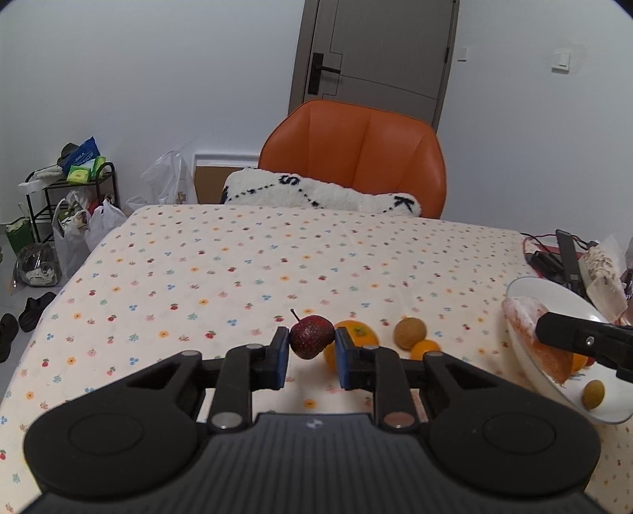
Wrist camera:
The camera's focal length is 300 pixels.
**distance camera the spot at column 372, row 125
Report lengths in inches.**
28.3 in

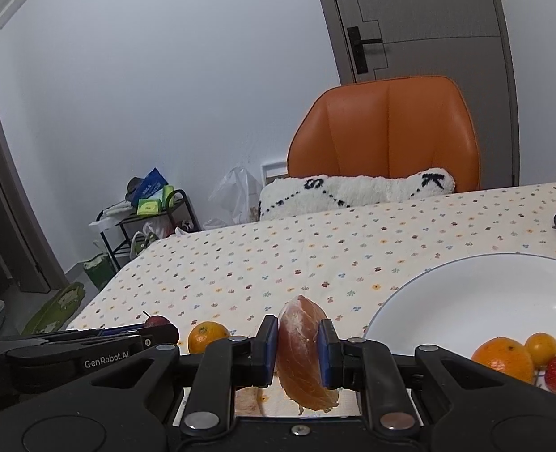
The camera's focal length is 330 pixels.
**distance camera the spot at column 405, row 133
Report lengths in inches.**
27.7 in

